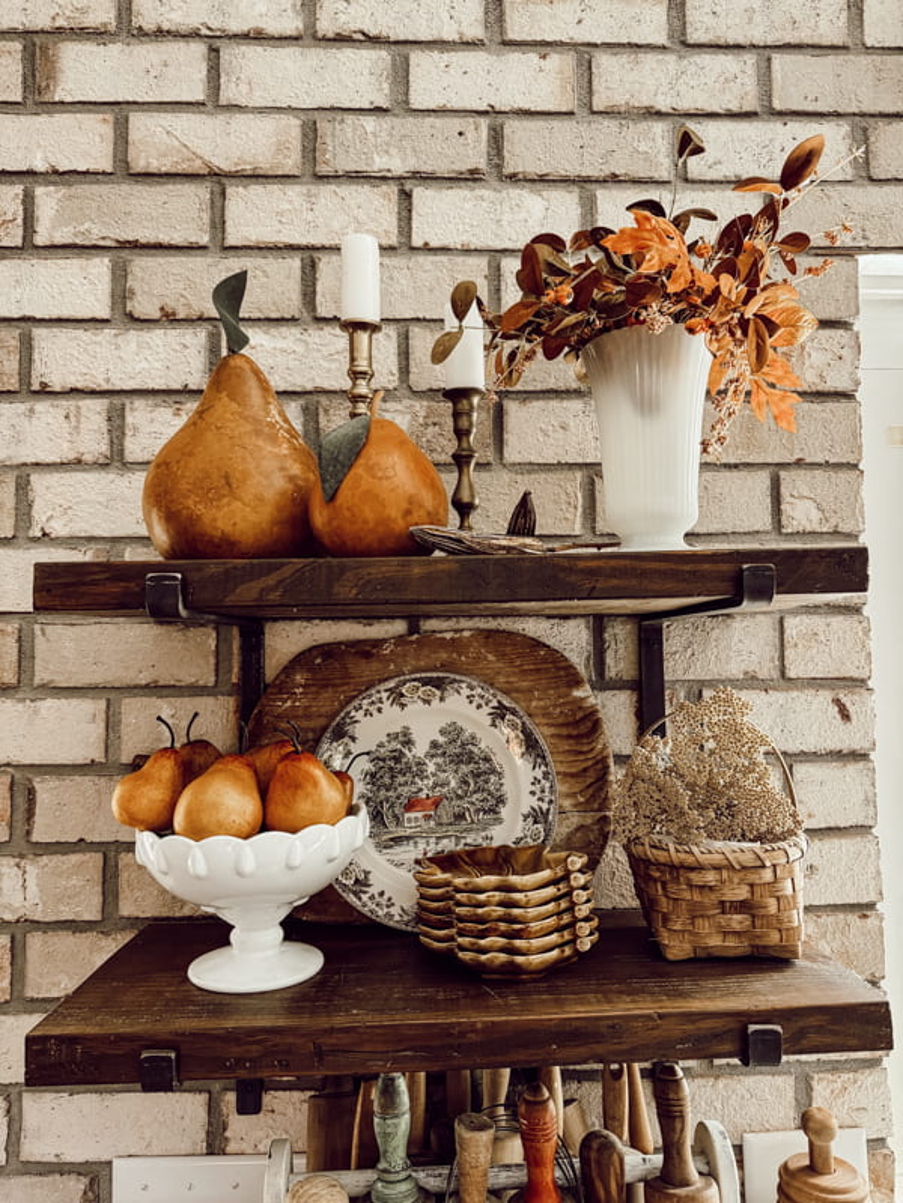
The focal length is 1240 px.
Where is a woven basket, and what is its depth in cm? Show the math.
Pixel: (721, 893)
Edges: (634, 884), (799, 899)
Size in the image = √((799 - 634)² + (899 - 884)²) = 166 px
Actual size ≈ 15.8 cm
Distance from the camera = focal length · actual size / size in the image = 1240 · 15.8 / 166 = 118.0 cm
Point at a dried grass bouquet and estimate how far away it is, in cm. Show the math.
Pixel: (705, 779)
Edges: (616, 785), (772, 775)
Size in the image = √((772 - 616)² + (785 - 775)²) = 156 px
Actual size ≈ 15.1 cm
Distance from the camera = focal length · actual size / size in the image = 1240 · 15.1 / 156 = 120.0 cm
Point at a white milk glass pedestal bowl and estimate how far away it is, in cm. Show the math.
Pixel: (253, 893)
Edges: (190, 966), (364, 836)
Size in the image = √((364 - 190)² + (966 - 836)²) = 217 px
Actual size ≈ 20.1 cm
Distance from the camera = focal length · actual size / size in the image = 1240 · 20.1 / 217 = 114.9 cm
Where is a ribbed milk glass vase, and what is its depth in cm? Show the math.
Pixel: (647, 430)
Edges: (644, 328), (653, 551)
Size in the image = √((653 - 644)² + (551 - 328)²) = 223 px
Actual size ≈ 21.5 cm
Distance from the camera = focal length · actual size / size in the image = 1240 · 21.5 / 223 = 119.6 cm
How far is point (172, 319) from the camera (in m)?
1.438
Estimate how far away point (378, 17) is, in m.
1.449
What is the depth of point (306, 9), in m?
1.451
